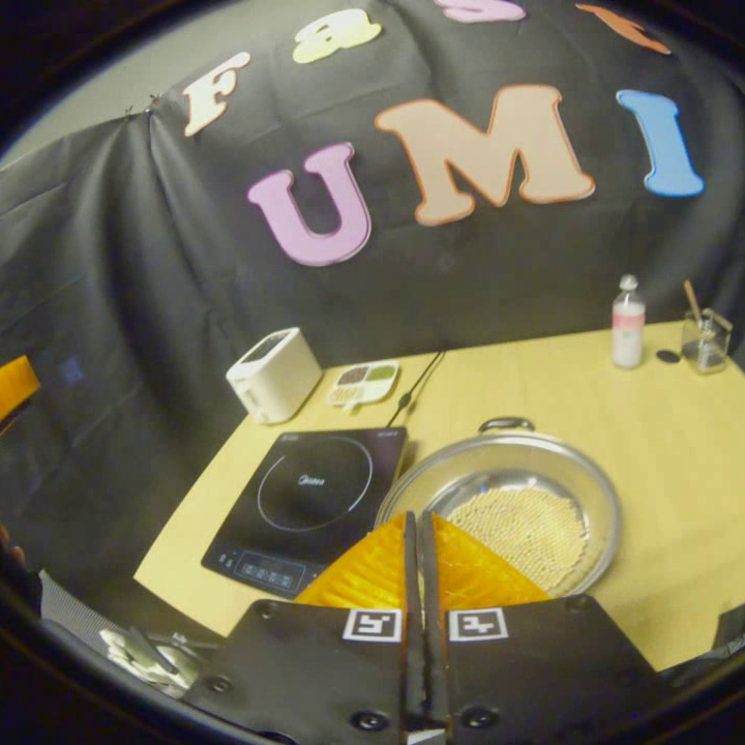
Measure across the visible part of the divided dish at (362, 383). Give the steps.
Physical size ≈ 15.9 cm
Edges: (329, 392), (396, 376)
Apparent size = sqrt((396 - 329)^2 + (392 - 376)^2) = 69 px
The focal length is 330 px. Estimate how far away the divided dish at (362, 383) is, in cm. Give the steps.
Depth = focal length * physical size / apparent size = 330 * 15.9 / 69 = 76.0 cm
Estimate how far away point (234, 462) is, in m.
0.644
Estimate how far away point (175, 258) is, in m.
0.642
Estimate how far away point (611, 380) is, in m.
0.542
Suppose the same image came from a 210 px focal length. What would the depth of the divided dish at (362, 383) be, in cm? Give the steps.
Depth = focal length * physical size / apparent size = 210 * 15.9 / 69 = 48.4 cm
